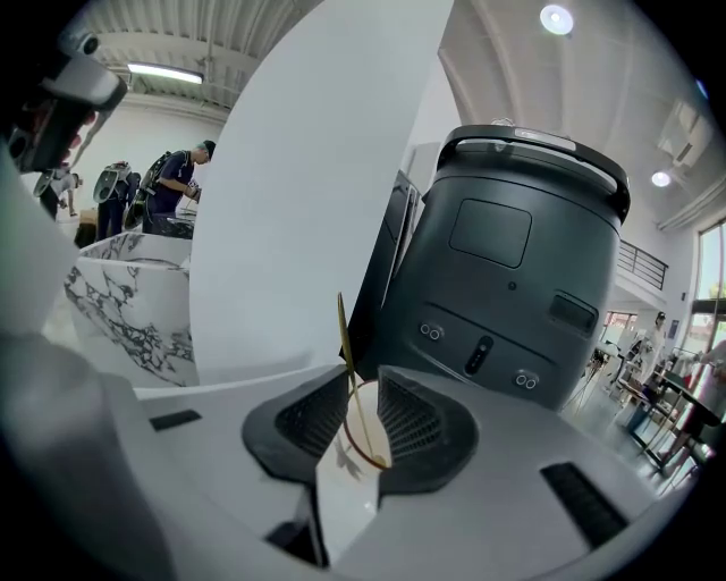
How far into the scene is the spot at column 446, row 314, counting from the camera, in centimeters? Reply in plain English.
In this image, the depth of the spot at column 446, row 314 is roughly 35.0 cm.
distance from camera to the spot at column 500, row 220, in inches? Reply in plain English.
The spot at column 500, row 220 is at a depth of 11.1 in.
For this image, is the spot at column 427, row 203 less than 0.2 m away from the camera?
No.
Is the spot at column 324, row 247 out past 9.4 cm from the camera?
Yes.
